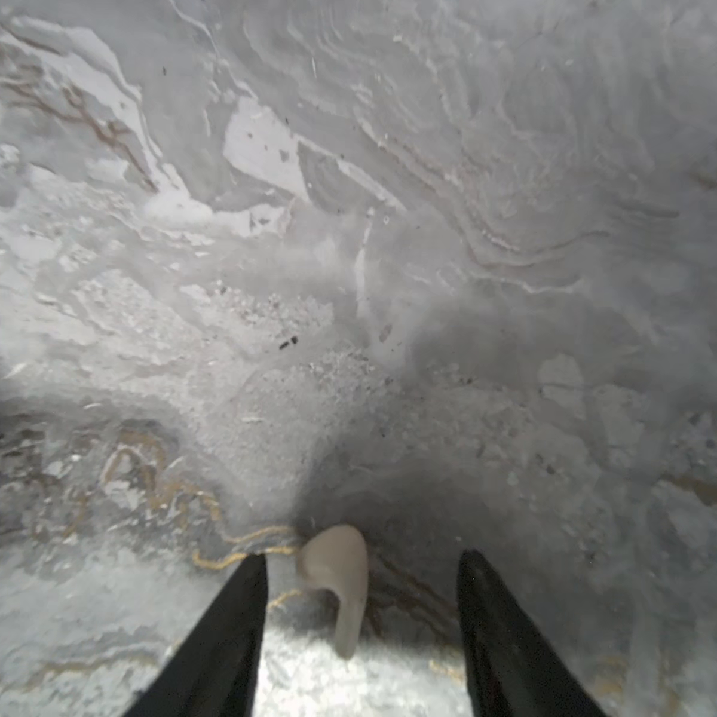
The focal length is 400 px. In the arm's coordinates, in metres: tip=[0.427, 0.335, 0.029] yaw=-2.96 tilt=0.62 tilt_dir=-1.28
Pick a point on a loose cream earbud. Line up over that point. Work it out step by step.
Loose cream earbud: at (332, 558)
Going straight down, the gripper lands at: (371, 560)
Gap right in the image: about -0.010 m
Gap up in the image: about 0.001 m
Image right, in the arm's axes = (cos(yaw), sin(yaw)) = (cos(-2.96), sin(-2.96)) = (-0.984, -0.181)
Image up, in the arm's axes = (-sin(yaw), cos(yaw)) = (0.181, -0.984)
Move = gap right * image right + gap up * image up = -0.010 * (-0.984, -0.181) + 0.001 * (0.181, -0.984) = (0.010, 0.001) m
Goal = tip + move = (0.427, 0.335) + (0.010, 0.001) = (0.437, 0.336) m
Distance to move = sqrt(0.010^2 + 0.001^2) = 0.010 m
Lined up before moving (within 0.02 m)? 0.010 < 0.02, so yes
